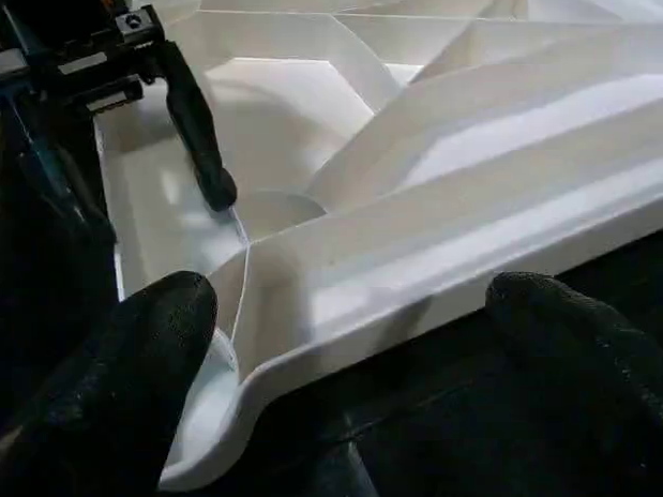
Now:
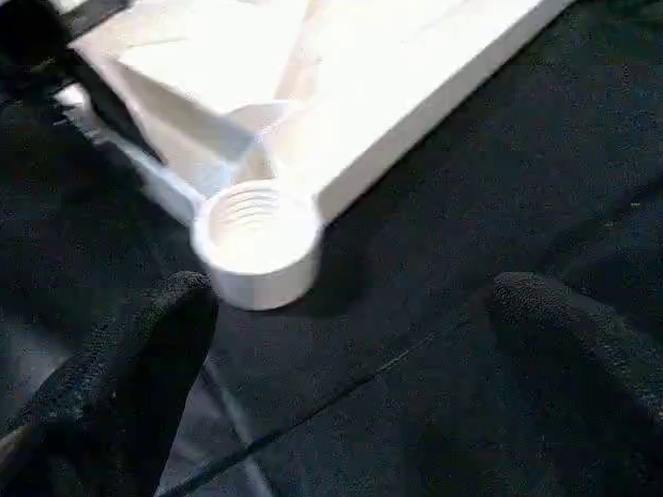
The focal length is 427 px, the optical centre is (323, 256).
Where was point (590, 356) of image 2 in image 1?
on the gripper
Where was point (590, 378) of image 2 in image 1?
on the gripper
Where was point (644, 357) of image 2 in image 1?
on the gripper
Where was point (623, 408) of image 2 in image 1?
on the gripper
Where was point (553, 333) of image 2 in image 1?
on the gripper
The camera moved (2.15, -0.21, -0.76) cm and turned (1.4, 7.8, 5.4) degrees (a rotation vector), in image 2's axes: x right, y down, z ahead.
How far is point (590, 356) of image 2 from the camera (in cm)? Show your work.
Same point in image 1: it moves with the camera, so can't triangulate
Depth by eye ≈ 6.6 cm
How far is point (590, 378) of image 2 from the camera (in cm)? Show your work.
Same point in image 1: it moves with the camera, so can't triangulate
Depth by eye ≈ 6.6 cm
